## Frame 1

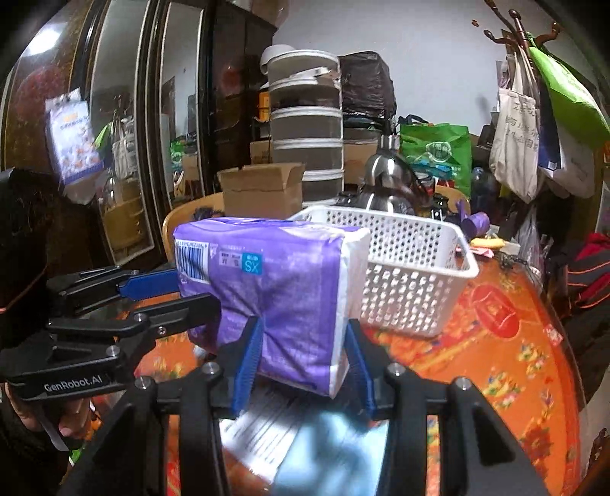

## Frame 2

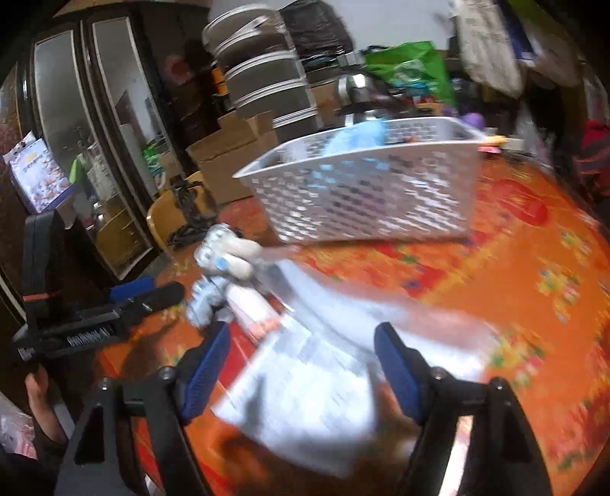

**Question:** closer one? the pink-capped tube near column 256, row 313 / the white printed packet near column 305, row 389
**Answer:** The white printed packet.

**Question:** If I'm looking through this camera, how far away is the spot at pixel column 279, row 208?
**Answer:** 29.1cm.

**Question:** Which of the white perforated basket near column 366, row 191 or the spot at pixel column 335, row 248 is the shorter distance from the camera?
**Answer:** The white perforated basket near column 366, row 191.

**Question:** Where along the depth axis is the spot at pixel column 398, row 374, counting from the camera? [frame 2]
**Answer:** 8.2cm.

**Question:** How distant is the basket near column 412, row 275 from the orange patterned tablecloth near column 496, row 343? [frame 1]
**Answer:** 21.6cm.

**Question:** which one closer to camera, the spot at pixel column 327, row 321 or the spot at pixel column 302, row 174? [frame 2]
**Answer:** The spot at pixel column 327, row 321.

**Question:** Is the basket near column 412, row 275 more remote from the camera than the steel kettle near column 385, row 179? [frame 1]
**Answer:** No.

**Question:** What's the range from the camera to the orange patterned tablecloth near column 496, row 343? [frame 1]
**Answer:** 26.3cm.

